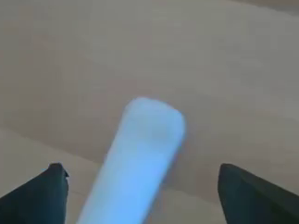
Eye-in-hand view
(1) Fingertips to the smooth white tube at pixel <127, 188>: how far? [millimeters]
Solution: Something like 22 mm.
